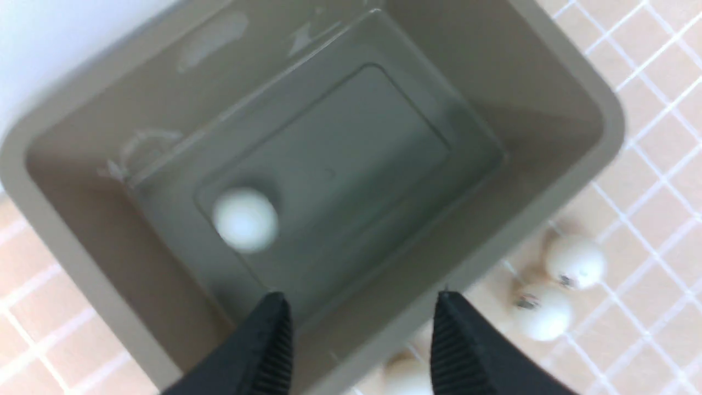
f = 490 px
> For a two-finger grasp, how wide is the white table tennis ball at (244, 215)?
~39mm
